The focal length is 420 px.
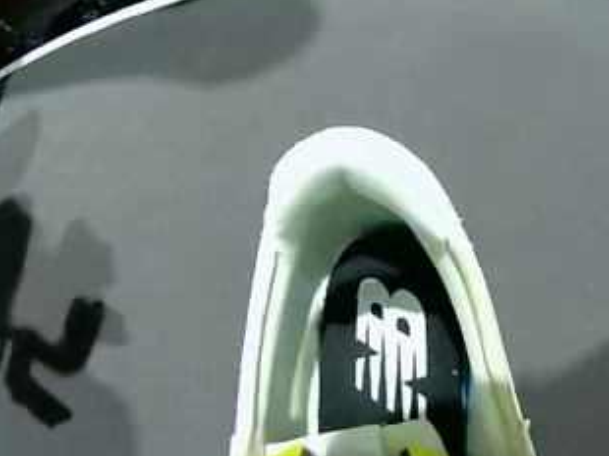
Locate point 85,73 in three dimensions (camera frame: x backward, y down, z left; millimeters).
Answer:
(-359, -162, 224)

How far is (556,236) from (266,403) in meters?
0.175

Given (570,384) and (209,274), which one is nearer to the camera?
(570,384)

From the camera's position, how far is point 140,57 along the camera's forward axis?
34.0cm

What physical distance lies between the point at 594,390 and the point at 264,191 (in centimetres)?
21.2

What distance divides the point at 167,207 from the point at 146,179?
3.3 cm

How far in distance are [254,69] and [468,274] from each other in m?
0.244

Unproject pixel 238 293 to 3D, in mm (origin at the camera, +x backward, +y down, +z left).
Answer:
(-222, 35, 36)

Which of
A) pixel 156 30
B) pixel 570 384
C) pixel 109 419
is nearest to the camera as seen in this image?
pixel 570 384

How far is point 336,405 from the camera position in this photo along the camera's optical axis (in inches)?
5.85

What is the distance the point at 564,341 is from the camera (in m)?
0.173

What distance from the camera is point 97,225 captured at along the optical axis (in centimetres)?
26.8

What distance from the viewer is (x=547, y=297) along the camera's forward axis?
18.4cm

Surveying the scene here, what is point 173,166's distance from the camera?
0.889 feet

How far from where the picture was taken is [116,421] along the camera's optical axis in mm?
209

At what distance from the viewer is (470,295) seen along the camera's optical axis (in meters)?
0.104

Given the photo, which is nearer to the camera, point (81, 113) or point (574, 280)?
point (574, 280)

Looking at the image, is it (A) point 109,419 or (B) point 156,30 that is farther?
(B) point 156,30

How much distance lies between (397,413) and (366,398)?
0.045 ft

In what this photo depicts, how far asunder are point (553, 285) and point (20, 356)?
351mm

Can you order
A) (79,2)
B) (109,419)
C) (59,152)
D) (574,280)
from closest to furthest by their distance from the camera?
(574,280) → (109,419) → (59,152) → (79,2)

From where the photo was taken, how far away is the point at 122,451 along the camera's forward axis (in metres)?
0.201

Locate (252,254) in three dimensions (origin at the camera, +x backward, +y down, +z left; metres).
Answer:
(-0.230, 0.014, 0.029)
